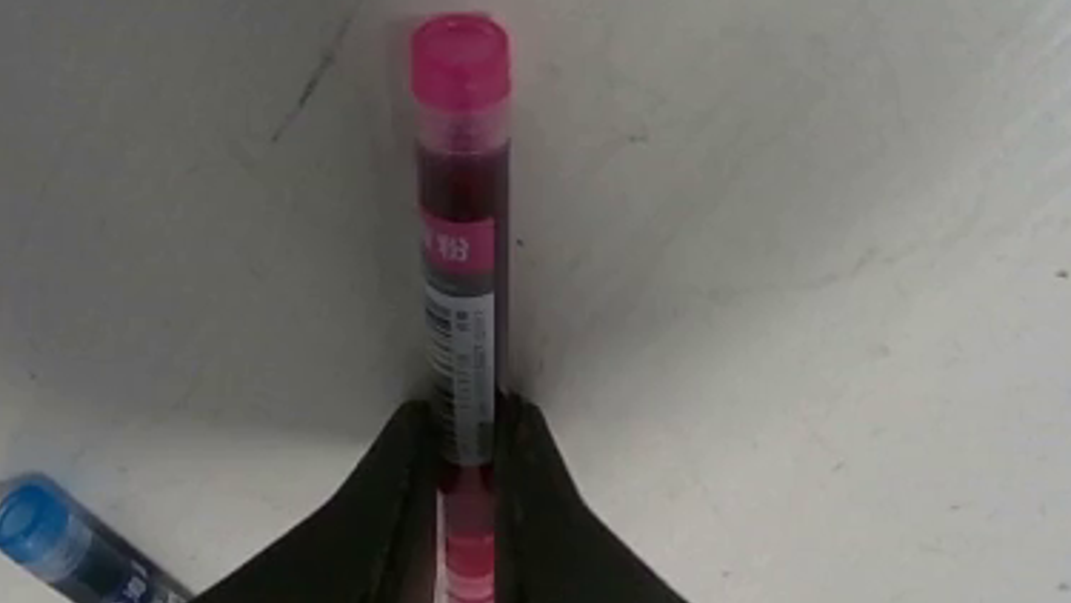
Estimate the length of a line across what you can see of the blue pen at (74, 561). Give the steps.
Real size ≈ 1.1 cm
Edge pixels: (54, 588), (105, 523)
Size in the image = sqrt((105 - 54)^2 + (588 - 523)^2) = 83 px
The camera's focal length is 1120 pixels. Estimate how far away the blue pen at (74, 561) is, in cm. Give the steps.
Depth = focal length * real size / size in the image = 1120 * 1.1 / 83 = 14.8 cm
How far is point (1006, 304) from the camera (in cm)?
13.8
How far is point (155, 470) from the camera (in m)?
0.149
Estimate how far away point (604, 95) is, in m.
0.112
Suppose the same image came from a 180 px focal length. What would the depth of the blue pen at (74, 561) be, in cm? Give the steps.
Depth = focal length * real size / size in the image = 180 * 1.1 / 83 = 2.4 cm
